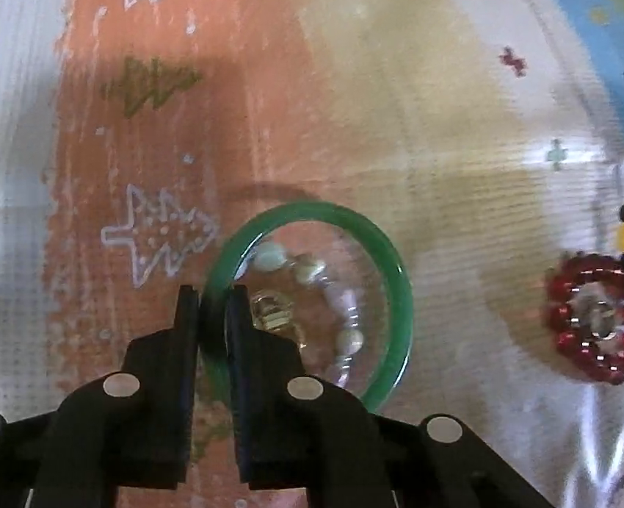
Query: What's the depth of the point at x=481, y=318 in this frame? Tell me briefly.
Result: The camera is separated from the point at x=481, y=318 by 0.175 m.
Query: What's the depth of the point at x=321, y=309 in this frame? Tell me briefly.
Result: The camera is separated from the point at x=321, y=309 by 0.162 m.
Query: What's the depth of the point at x=268, y=262 in this frame? Tell me briefly.
Result: The camera is separated from the point at x=268, y=262 by 0.162 m.
Query: What's the depth of the point at x=440, y=102 in this frame? Tell me briefly.
Result: The camera is separated from the point at x=440, y=102 by 0.199 m.
Query: What's the depth of the point at x=418, y=203 in this frame? Tell me briefly.
Result: The camera is separated from the point at x=418, y=203 by 0.182 m.
Query: What's the depth of the point at x=499, y=393 in this frame? Tell me briefly.
Result: The camera is separated from the point at x=499, y=393 by 0.169 m.
Query: Guess how far the point at x=377, y=235 is from the lens. Tell me briefly.
Result: The point at x=377, y=235 appears at a camera distance of 0.143 m.
